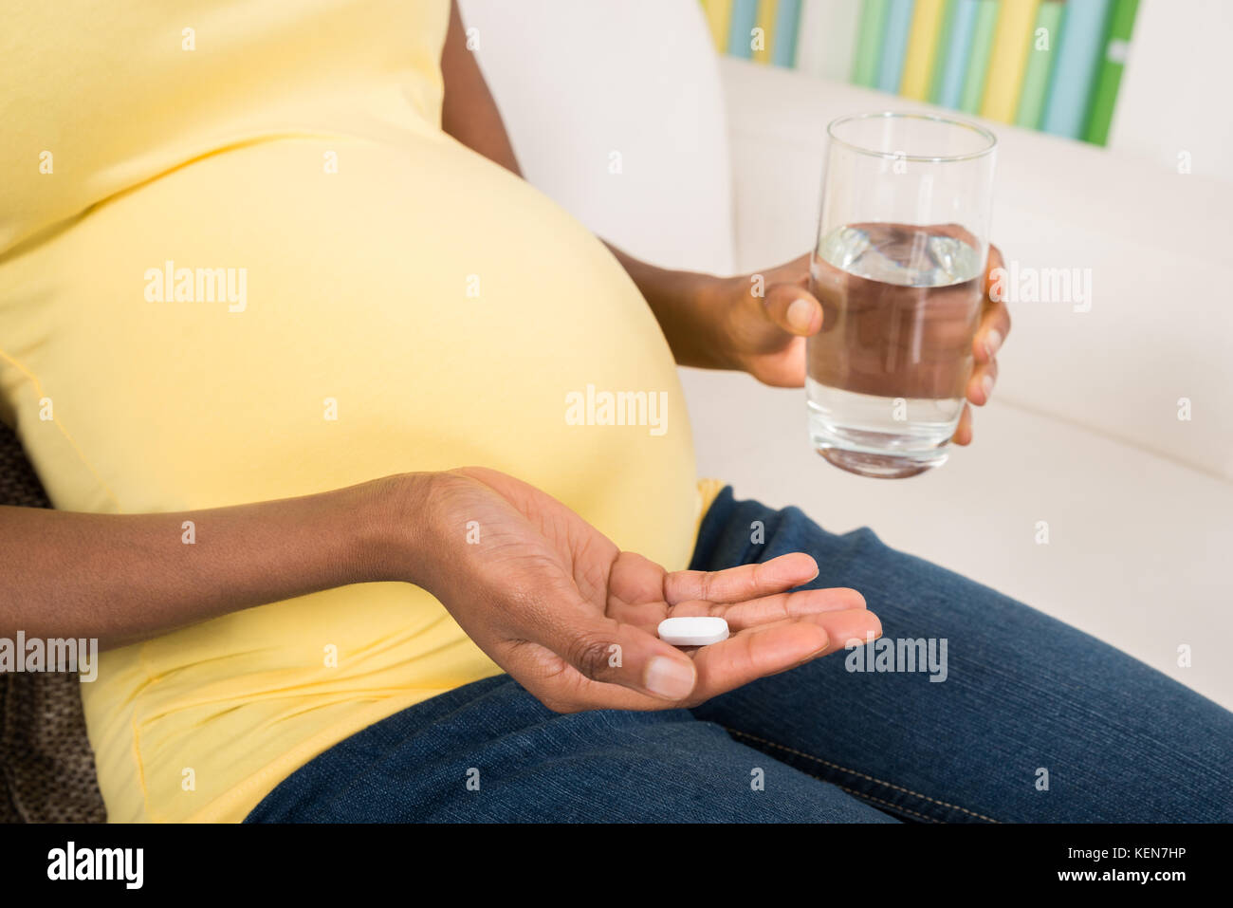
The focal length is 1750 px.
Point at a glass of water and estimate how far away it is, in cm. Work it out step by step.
Location: (896, 287)
Opposite edges: (876, 475), (916, 115)
Size in the image = sqrt((916 - 876)^2 + (475 - 115)^2) = 362 px
True size ≈ 14.0 cm
Depth = focal length * true size / size in the image = 1750 * 14.0 / 362 = 67.7 cm
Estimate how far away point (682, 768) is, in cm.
63.2
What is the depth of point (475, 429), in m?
0.651
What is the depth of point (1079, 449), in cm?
98.3
